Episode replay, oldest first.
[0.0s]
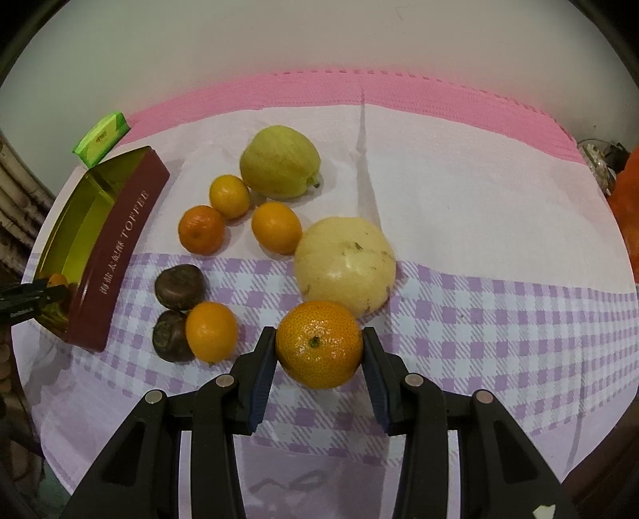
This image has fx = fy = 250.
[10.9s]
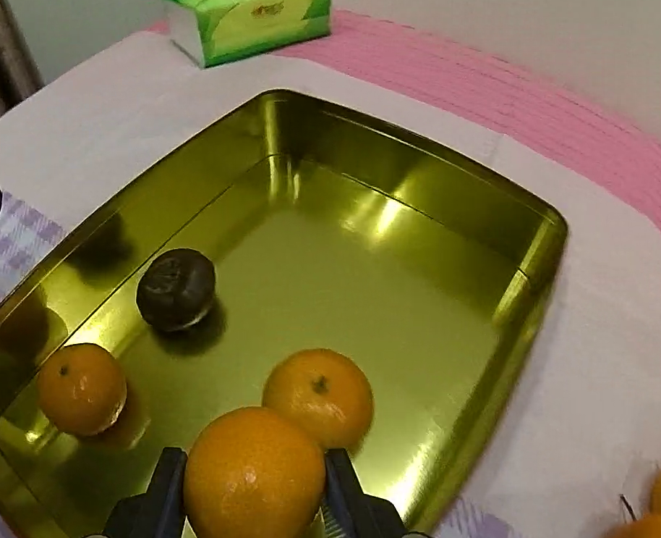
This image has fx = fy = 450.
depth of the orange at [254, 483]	9.0 centimeters
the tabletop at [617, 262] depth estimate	24.3 centimeters
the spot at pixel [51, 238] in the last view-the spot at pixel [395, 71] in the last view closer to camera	The spot at pixel [51, 238] in the last view
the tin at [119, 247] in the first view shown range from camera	17.2 centimeters
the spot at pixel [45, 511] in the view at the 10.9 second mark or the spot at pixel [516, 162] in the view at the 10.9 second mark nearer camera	The spot at pixel [45, 511] in the view at the 10.9 second mark
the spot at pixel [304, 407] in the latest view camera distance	14.6 centimeters
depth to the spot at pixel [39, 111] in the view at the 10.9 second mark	33.4 centimeters
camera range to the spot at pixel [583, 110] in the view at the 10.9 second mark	35.5 centimeters
